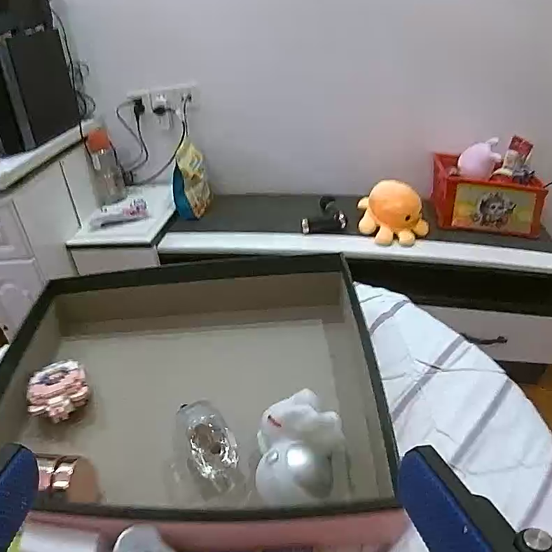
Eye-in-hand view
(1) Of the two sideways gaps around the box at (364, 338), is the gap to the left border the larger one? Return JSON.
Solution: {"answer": "yes"}
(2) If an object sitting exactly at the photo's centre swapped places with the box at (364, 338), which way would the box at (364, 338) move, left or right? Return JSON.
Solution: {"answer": "left"}
